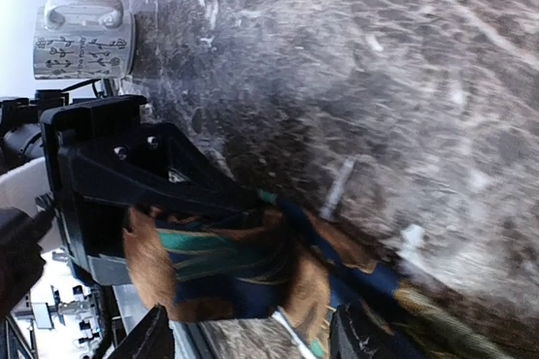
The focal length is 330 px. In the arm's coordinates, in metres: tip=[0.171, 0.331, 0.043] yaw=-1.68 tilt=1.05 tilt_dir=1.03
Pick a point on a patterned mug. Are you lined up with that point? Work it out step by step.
Patterned mug: pixel (83, 29)
Spot straight below the gripper: (318, 297)
Offset right in the picture ≈ -0.294 m
Offset up in the picture ≈ 0.171 m
Picture right, in the arm's axes = (cos(yaw), sin(yaw)) = (cos(-1.68), sin(-1.68)) = (-0.109, -0.994)
Picture up, in the arm's axes = (-sin(yaw), cos(yaw)) = (0.994, -0.109)
Move = offset right * picture right + offset up * picture up = -0.294 * (-0.109, -0.994) + 0.171 * (0.994, -0.109) = (0.202, 0.274) m
New position = tip + move = (0.171, 0.331) + (0.202, 0.274) = (0.373, 0.605) m
Length of the move = sqrt(0.202^2 + 0.274^2) = 0.340 m
Lined up (within 0.02 m)? 0.340 >= 0.02, so no
